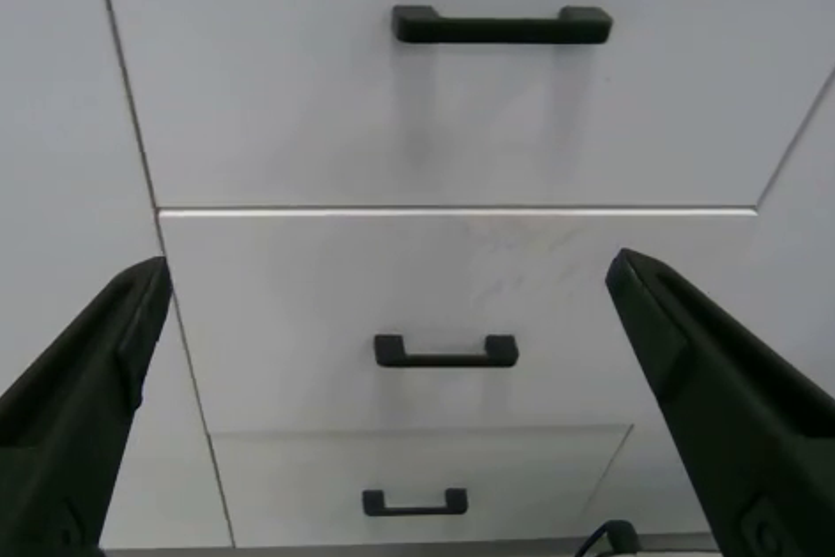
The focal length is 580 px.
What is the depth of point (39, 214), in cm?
33.1
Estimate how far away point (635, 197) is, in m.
0.345
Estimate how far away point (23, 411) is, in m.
0.084
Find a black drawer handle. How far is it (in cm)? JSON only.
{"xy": [421, 27], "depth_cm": 25.9}
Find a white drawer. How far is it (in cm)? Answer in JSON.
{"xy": [296, 478], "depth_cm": 51.9}
